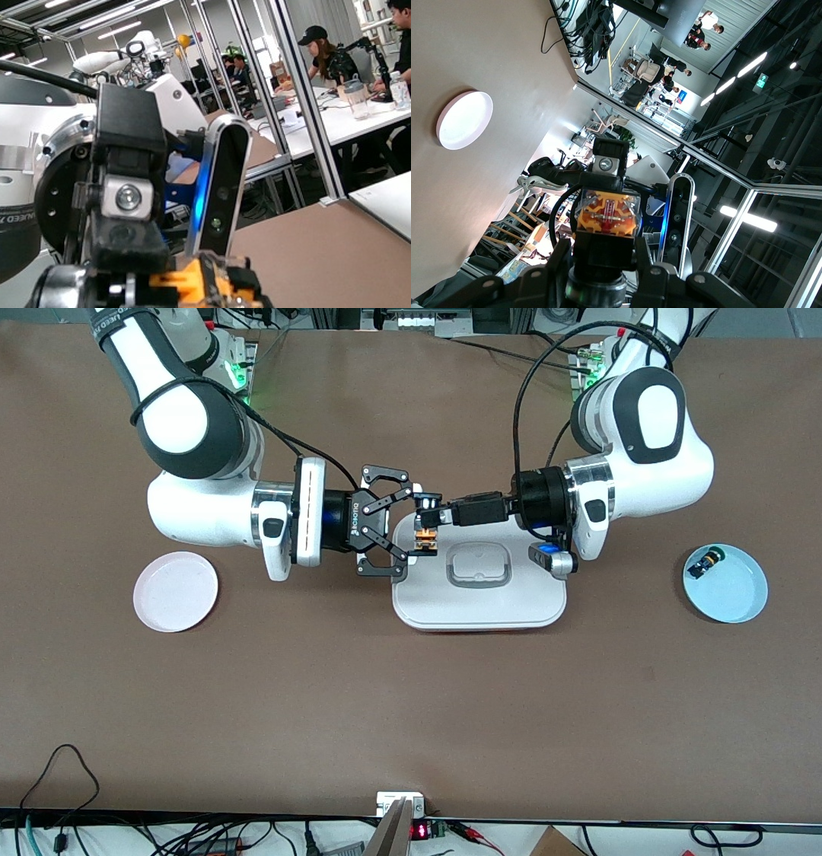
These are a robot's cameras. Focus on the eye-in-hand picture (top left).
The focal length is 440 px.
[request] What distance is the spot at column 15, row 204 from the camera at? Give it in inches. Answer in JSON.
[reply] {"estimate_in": 13}
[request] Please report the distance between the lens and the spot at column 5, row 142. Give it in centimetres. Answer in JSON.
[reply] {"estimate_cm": 31}
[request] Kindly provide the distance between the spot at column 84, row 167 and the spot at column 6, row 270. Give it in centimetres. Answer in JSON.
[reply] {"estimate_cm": 15}
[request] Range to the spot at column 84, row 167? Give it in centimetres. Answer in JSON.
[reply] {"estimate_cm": 25}
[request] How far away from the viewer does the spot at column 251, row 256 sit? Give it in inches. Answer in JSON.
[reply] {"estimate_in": 47}
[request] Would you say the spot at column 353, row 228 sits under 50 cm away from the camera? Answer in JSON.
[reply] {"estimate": false}
